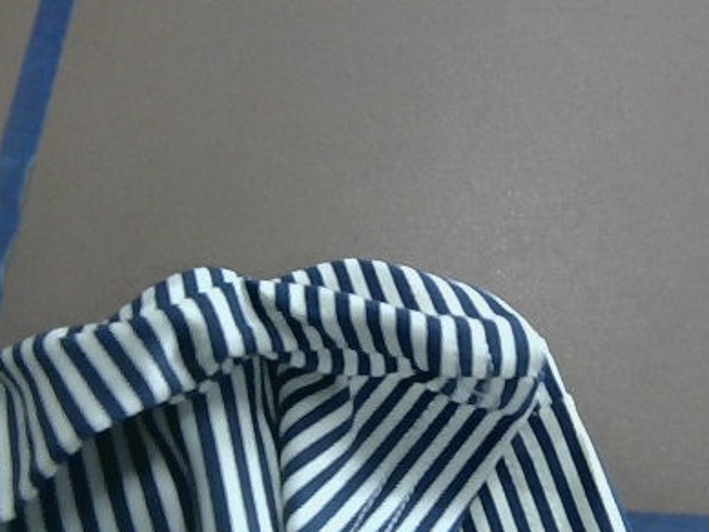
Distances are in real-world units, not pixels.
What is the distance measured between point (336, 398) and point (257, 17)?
0.141 m

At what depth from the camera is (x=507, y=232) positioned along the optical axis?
0.242 meters

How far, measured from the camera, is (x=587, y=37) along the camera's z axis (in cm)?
28.8

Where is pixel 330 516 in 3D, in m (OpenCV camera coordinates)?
(-0.005, 0.053, 0.177)

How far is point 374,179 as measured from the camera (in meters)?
0.248

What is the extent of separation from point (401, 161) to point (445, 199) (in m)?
0.018

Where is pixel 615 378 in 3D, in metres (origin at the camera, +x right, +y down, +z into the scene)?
(0.070, 0.030, 0.220)

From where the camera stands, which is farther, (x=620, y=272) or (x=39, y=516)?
(x=620, y=272)

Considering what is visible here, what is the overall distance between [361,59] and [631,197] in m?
0.095

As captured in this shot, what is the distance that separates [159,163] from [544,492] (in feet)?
0.456

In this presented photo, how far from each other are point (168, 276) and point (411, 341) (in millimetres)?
71

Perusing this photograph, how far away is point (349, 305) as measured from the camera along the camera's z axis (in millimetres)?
193

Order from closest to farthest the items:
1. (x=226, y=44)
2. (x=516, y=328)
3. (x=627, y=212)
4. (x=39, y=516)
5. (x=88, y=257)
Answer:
(x=39, y=516)
(x=516, y=328)
(x=88, y=257)
(x=627, y=212)
(x=226, y=44)

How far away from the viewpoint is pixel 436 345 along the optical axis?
191 millimetres

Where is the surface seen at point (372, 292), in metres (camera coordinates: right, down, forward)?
(0.005, 0.007, 0.210)

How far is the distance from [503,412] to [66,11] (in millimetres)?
183

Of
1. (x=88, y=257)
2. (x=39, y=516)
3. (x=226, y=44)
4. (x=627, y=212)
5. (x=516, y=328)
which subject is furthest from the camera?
(x=226, y=44)

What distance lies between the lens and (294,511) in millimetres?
176

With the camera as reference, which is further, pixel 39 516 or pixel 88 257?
pixel 88 257

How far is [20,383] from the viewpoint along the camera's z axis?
7.55 inches

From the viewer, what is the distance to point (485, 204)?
0.247 m

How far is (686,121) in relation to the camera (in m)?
0.272

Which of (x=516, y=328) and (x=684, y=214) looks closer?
(x=516, y=328)
